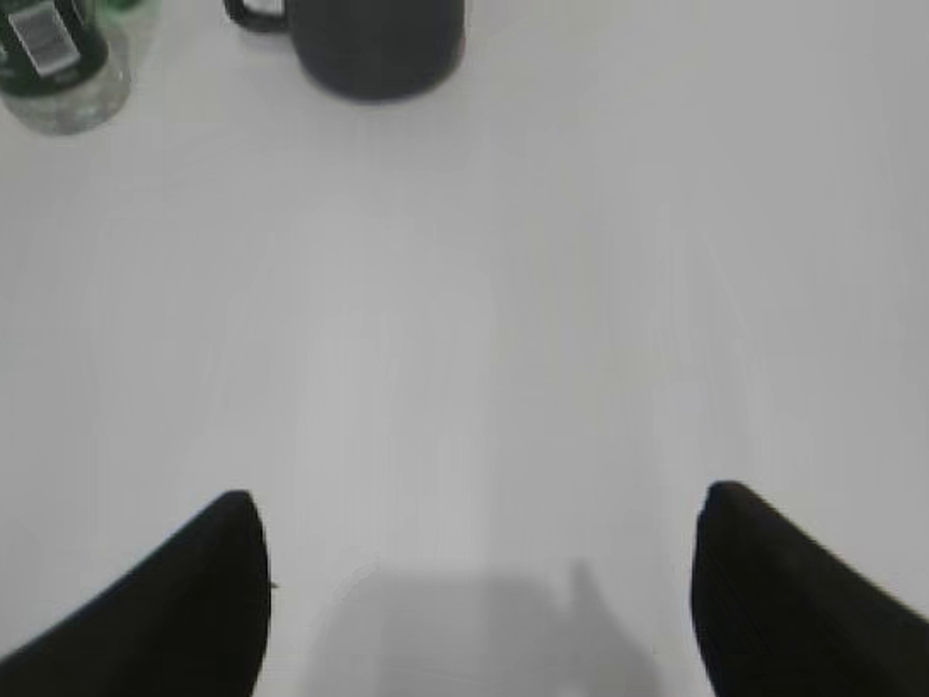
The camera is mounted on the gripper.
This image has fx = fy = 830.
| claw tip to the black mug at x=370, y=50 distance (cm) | 32.6 |
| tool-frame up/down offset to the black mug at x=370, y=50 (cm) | 5.0 up |
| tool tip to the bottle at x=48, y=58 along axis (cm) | 28.7 |
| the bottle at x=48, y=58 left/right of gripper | left |
